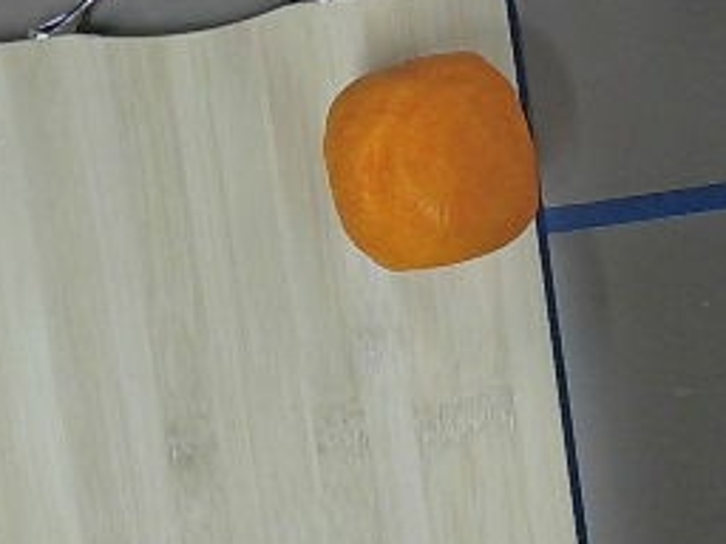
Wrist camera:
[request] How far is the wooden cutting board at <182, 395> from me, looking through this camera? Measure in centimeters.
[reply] approx. 49.7 centimeters
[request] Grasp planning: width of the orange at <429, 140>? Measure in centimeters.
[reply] approx. 6.7 centimeters
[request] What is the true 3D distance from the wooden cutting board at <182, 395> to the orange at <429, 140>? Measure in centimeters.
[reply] approx. 15.8 centimeters
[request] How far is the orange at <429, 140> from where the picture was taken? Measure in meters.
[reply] approx. 0.416 meters
